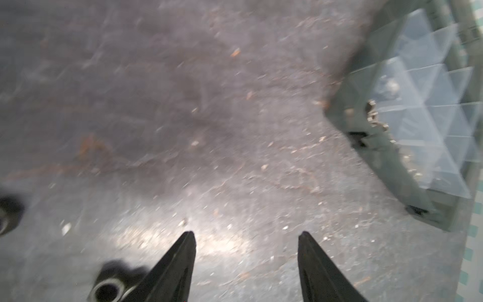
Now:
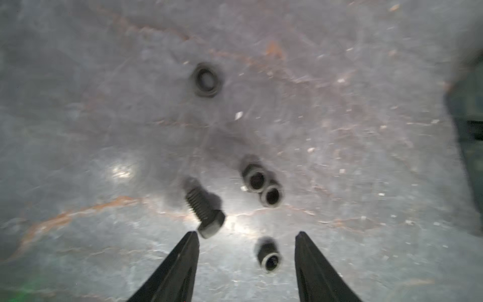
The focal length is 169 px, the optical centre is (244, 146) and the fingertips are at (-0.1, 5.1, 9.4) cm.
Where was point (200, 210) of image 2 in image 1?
out of view
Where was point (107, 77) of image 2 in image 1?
out of view
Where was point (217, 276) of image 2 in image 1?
out of view
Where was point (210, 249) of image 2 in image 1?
out of view
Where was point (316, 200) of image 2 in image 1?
[208, 268]
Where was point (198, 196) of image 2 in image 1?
out of view
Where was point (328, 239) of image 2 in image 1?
[237, 297]
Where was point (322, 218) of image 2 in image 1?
[222, 281]
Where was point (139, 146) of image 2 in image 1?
out of view
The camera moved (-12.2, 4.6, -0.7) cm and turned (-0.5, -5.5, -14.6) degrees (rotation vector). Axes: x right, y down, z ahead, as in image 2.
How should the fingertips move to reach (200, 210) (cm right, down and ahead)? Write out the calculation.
In image 1: out of view, so can't triangulate
Depth by eye ≈ 12.9 cm
Right of the camera ≈ -3.4 cm
Down from the camera ≈ 4.6 cm
From the fingertips = (right, down, depth) - fingertips = (-3.4, 4.6, 12.9) - (-0.1, 5.1, 9.4) = (-3.3, -0.5, 3.5) cm
Between the fingers? no
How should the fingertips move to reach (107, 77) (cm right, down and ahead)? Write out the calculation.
In image 1: out of view, so can't triangulate
Depth by eye ≈ 11.3 cm
Right of the camera ≈ -9.2 cm
Down from the camera ≈ -4.3 cm
From the fingertips = (right, down, depth) - fingertips = (-9.2, -4.3, 11.3) - (-0.1, 5.1, 9.4) = (-9.1, -9.4, 1.9) cm
Between the fingers? no
